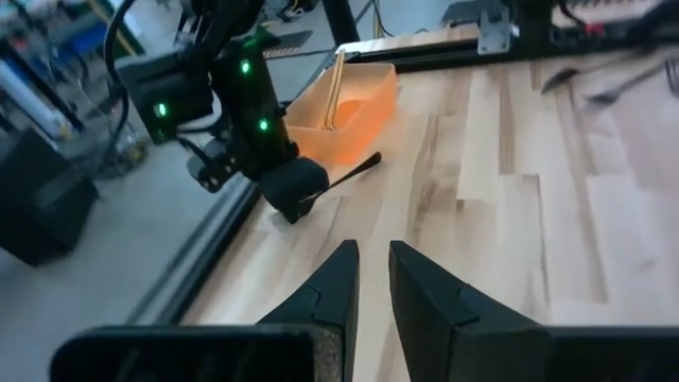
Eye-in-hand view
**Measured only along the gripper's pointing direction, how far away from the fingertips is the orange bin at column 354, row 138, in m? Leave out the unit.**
0.382

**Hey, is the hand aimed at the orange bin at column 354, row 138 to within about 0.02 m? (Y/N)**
N.

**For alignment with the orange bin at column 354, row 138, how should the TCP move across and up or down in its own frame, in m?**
right by 0.006, down by 0.036

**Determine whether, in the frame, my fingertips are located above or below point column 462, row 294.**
Above.

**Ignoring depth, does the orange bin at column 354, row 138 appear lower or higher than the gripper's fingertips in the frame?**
Higher.

